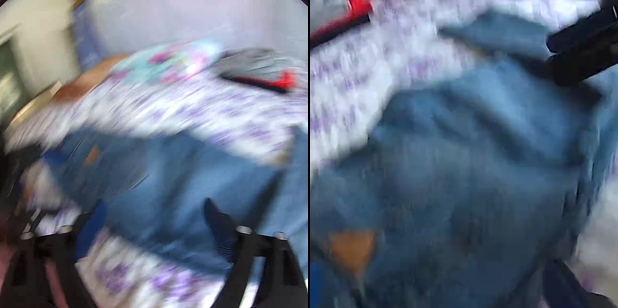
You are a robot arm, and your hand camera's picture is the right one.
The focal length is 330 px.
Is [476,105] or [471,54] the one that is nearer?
[476,105]

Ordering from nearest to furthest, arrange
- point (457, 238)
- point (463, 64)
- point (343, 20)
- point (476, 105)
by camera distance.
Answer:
1. point (457, 238)
2. point (476, 105)
3. point (463, 64)
4. point (343, 20)

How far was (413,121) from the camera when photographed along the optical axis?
252 mm

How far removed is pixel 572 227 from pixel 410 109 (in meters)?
0.157

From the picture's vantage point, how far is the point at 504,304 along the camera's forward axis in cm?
13.4

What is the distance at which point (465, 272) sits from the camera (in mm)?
143

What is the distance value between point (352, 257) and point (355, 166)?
0.281 ft

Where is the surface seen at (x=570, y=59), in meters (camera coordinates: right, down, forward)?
(0.052, -0.046, 0.149)

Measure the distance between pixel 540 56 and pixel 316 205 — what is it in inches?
10.79

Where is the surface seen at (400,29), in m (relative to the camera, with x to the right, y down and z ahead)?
(-0.109, -0.226, 0.554)

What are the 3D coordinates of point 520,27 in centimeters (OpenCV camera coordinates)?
(8.2, -17.6, 42.9)

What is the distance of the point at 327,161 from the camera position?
0.274 m

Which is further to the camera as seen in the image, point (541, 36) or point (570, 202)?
point (541, 36)

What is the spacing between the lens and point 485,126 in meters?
0.245

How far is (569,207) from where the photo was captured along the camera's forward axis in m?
0.180

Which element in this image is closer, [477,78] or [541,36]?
[477,78]

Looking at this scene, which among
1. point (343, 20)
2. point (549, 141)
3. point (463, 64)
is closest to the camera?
point (549, 141)

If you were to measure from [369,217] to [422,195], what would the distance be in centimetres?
3.3

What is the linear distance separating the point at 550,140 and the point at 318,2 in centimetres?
51.7

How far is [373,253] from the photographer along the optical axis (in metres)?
0.148

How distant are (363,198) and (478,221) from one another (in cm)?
7.0

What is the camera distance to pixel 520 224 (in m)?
0.167

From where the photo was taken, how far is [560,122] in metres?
0.251
